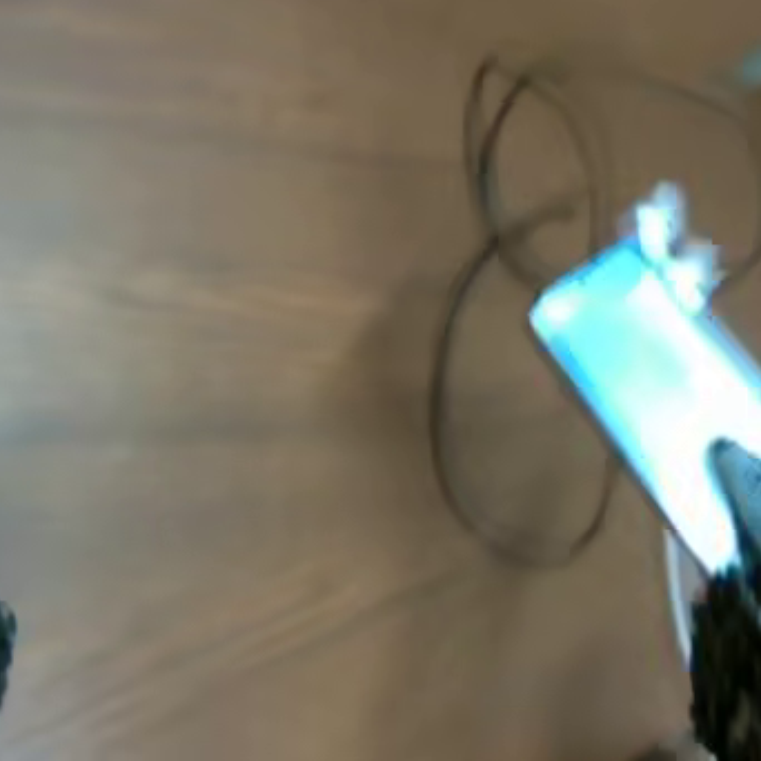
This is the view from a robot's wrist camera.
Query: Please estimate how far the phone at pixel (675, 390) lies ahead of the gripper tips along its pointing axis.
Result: 22.8 cm
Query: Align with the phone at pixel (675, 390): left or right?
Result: right
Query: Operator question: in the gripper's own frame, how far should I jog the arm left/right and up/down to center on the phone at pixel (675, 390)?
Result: 14.9 cm to the right, then 8.9 cm down
